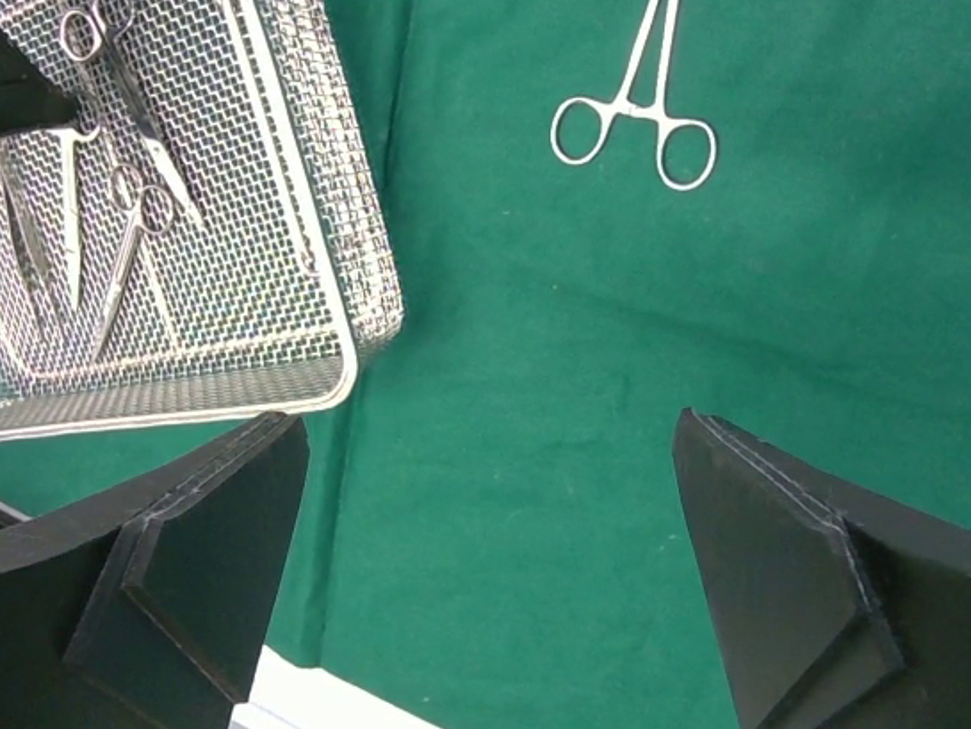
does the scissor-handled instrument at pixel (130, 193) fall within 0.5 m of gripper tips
yes
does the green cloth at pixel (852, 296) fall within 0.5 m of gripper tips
yes
